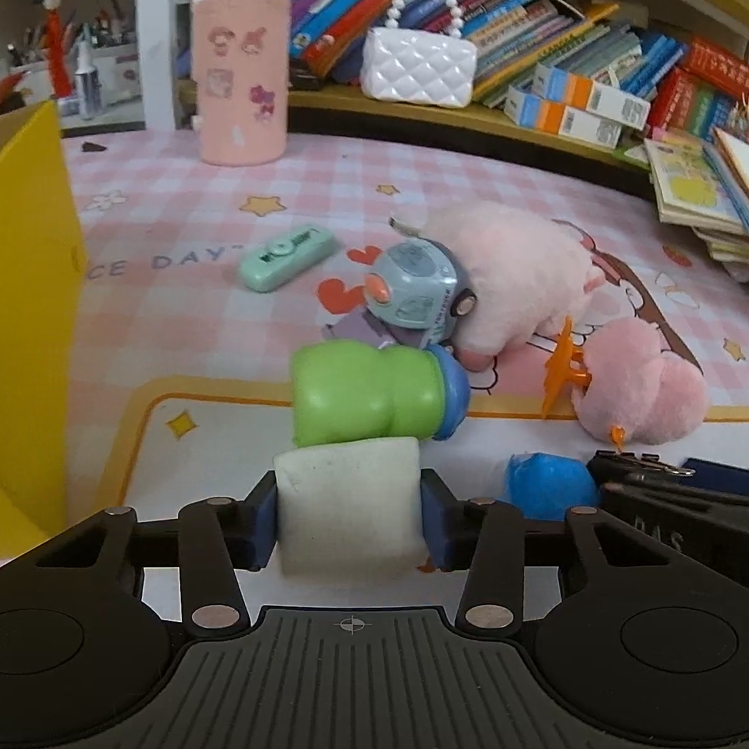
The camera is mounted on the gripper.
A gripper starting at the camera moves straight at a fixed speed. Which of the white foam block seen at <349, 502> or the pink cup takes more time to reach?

the pink cup

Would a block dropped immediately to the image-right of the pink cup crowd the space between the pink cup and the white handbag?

yes

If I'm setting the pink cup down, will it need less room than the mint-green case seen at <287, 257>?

no

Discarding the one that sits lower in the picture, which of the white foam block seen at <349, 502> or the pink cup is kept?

the pink cup

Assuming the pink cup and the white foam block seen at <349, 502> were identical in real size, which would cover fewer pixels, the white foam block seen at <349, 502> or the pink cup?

the pink cup

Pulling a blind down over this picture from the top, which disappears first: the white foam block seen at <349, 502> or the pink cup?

the pink cup

